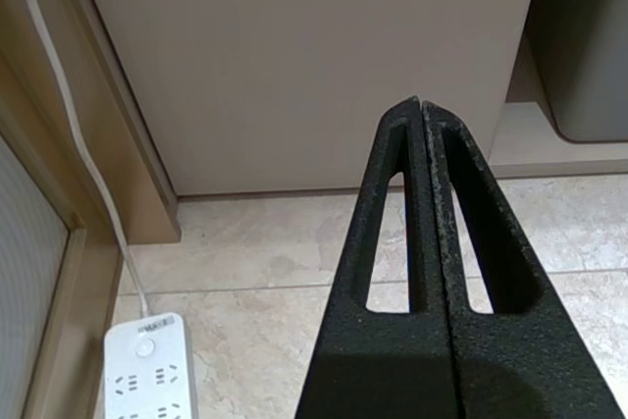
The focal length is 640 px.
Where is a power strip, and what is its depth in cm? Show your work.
Position in the image: (149, 384)
Opposite edges: (105, 396), (192, 395)
Span in pixels = √((192 − 105)² + (396 − 395)²) = 87 px
True span ≈ 9.4 cm
Distance = focal length × true span ÷ span in pixels = 640 × 9.4 ÷ 87 = 69.1 cm
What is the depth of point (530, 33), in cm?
94.4
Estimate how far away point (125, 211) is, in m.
0.757
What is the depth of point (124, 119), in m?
0.631
